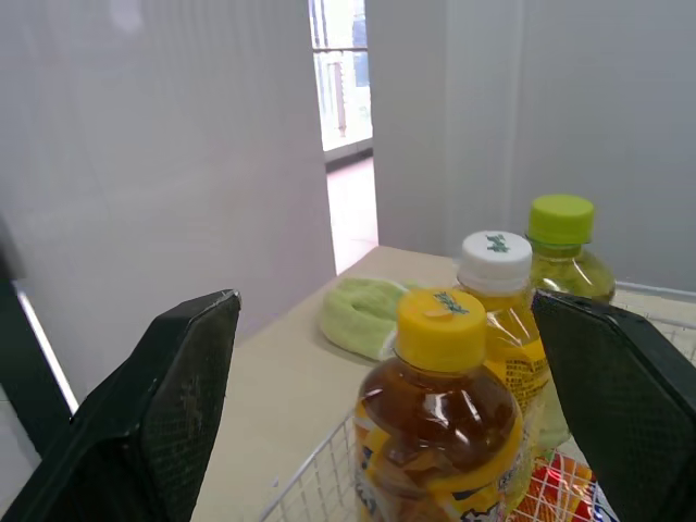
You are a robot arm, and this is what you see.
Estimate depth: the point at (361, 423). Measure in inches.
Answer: 5.8
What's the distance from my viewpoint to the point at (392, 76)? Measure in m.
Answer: 0.922
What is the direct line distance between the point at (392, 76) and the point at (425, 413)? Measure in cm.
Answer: 90.5
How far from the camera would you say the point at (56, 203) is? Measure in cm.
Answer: 55.3
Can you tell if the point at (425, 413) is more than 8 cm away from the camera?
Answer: yes
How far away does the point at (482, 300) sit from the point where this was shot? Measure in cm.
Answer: 17.8
